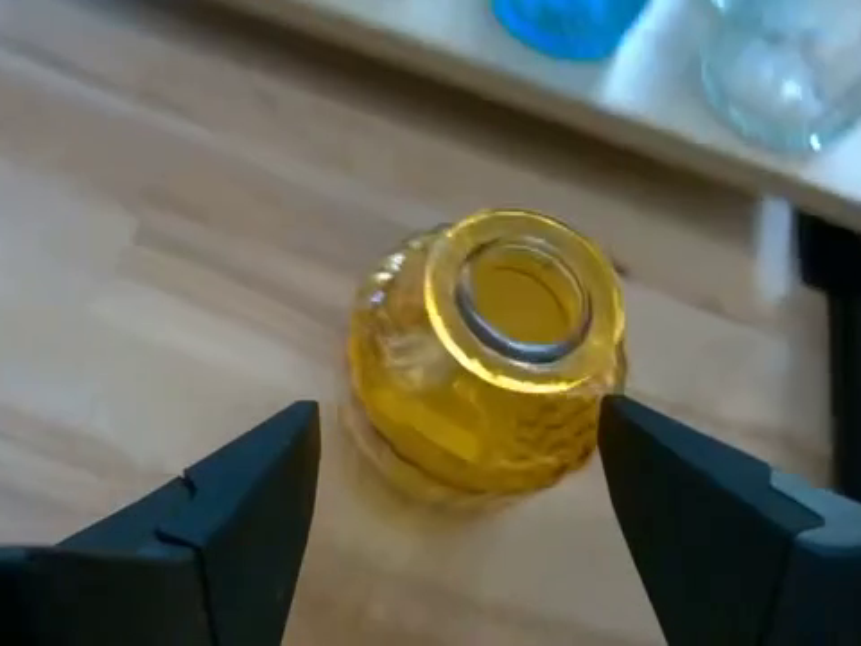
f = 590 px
- A sideways reach starts at the black frame rail at (858,268) and ends at the blue vase at (576,29). Which image direction is that, left or right?
- left
- Relative to the black frame rail at (858,268), is a leftward gripper move in the camera view a move toward or away from it?
- away from
- With the gripper at the image centre, which of its sides is less likely to bump the blue vase at (576,29), right or left?
- left
- Which of the blue vase at (576,29) or the small amber vase at (488,316) could a straight wire from the camera reach only using the longer length?
- the blue vase
